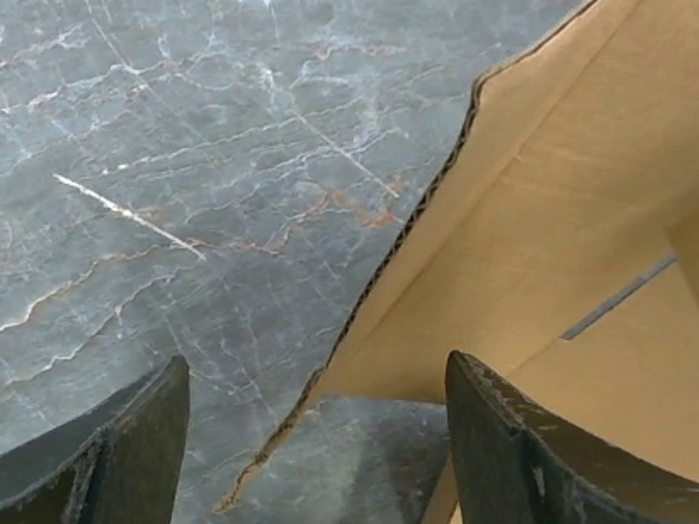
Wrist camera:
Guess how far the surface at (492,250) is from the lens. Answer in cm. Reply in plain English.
The depth of the surface at (492,250) is 16.8 centimetres.
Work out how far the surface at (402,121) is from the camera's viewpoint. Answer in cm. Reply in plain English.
The surface at (402,121) sits 30.9 centimetres from the camera.
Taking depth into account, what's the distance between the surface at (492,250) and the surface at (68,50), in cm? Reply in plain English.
A string stretched from the surface at (492,250) to the surface at (68,50) would measure 20.9 centimetres.
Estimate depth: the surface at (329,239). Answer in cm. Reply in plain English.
The surface at (329,239) sits 28.3 centimetres from the camera.
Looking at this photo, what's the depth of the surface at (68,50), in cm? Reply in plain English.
The surface at (68,50) sits 27.9 centimetres from the camera.
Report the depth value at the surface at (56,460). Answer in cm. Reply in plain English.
The distance from the camera to the surface at (56,460) is 8.7 centimetres.
